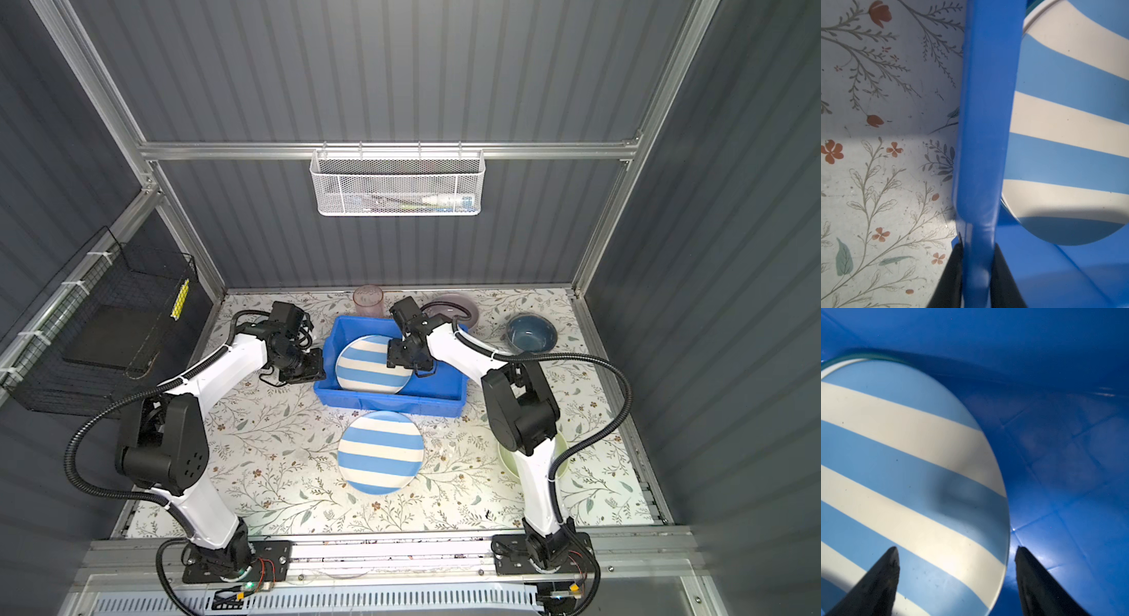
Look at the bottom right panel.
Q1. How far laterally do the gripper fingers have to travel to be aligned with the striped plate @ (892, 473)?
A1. Left: 1.8 in

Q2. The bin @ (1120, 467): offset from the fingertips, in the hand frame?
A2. Right: 4.4 in, up: 1.2 in, forward: 1.5 in

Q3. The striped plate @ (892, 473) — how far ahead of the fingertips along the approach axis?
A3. Approximately 1.7 in

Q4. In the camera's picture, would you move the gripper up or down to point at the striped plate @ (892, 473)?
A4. Up

